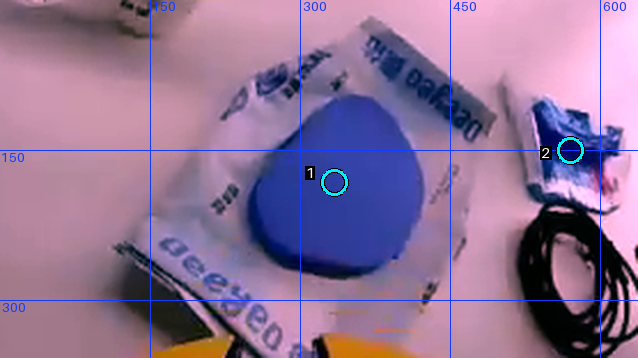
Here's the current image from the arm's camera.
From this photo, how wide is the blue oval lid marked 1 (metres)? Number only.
0.074
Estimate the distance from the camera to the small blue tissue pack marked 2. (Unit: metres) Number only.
0.327
